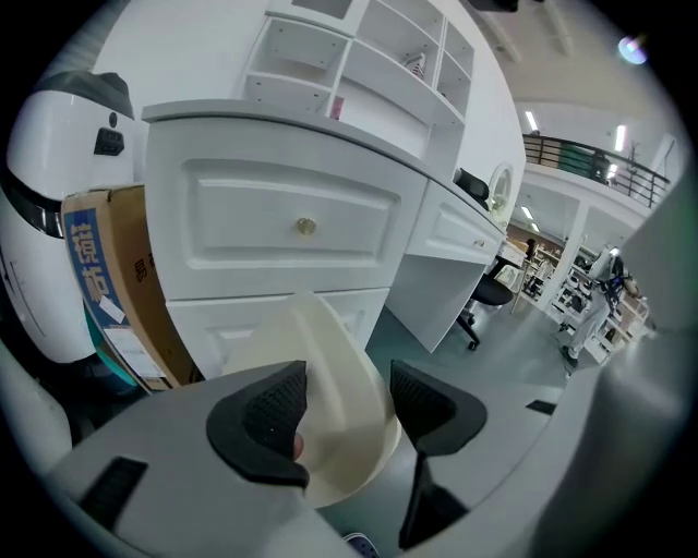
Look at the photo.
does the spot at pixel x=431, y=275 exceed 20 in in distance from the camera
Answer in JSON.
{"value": true}
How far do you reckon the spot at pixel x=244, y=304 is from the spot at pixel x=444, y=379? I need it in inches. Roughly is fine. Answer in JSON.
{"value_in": 10}
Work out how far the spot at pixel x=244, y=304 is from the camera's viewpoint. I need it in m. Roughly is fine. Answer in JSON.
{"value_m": 0.21}
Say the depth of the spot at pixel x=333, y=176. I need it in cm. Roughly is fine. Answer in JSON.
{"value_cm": 18}
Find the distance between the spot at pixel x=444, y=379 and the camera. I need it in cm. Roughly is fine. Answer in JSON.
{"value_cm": 6}
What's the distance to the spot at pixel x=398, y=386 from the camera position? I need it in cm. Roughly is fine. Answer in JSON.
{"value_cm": 8}
